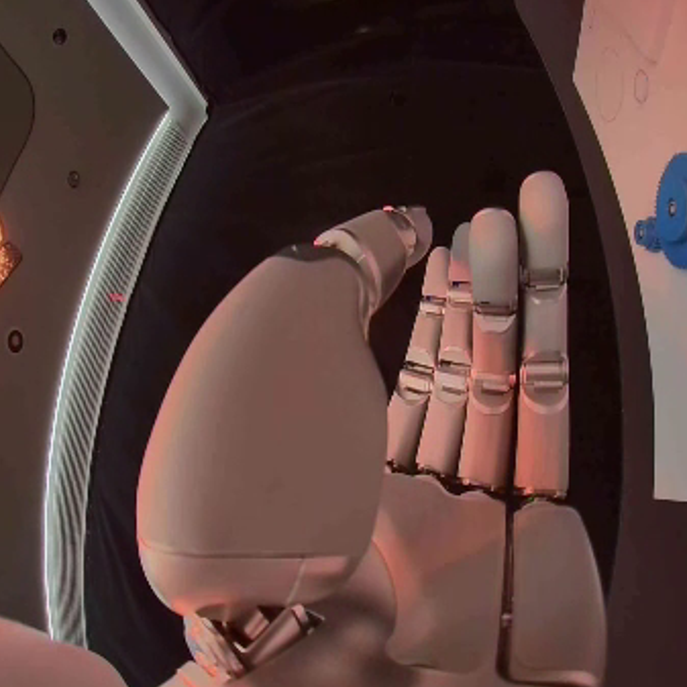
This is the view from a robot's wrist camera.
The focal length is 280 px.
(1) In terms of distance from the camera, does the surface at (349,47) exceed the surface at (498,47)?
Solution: Yes.
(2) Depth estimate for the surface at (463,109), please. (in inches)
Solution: ~29.0 inches.
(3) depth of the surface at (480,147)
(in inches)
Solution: ~27.3 inches.
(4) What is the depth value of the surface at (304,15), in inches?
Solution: ~39.2 inches.
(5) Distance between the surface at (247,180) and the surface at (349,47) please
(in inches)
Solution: ~27.8 inches.
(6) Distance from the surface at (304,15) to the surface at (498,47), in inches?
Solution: ~37.6 inches.
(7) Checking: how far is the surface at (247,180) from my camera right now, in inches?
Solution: ~41.1 inches.
